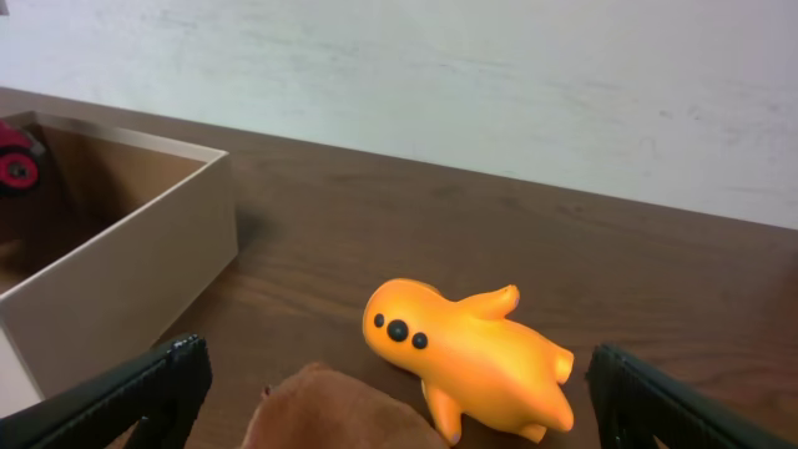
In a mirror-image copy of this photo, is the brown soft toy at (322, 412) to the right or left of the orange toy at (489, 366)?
right
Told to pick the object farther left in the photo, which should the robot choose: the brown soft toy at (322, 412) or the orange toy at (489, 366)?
the brown soft toy
